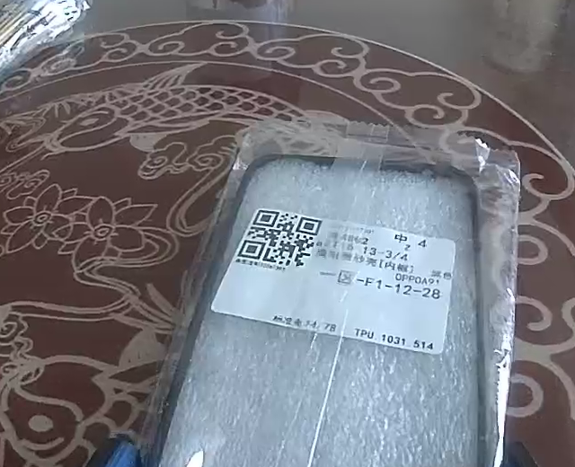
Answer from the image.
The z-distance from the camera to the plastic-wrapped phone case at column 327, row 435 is 106 millimeters.
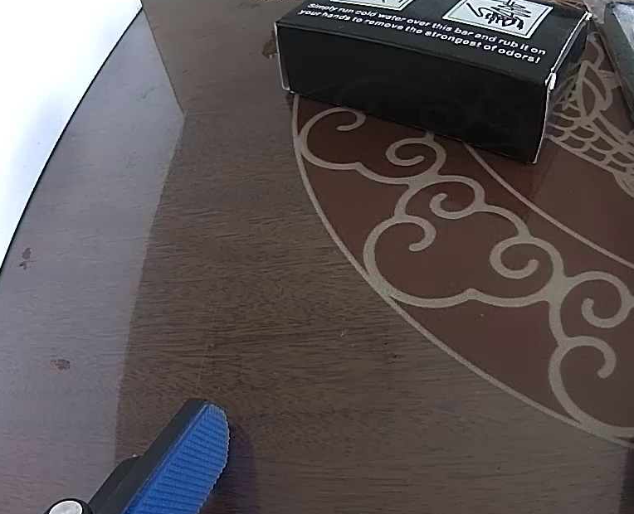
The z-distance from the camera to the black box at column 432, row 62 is 142 millimeters.
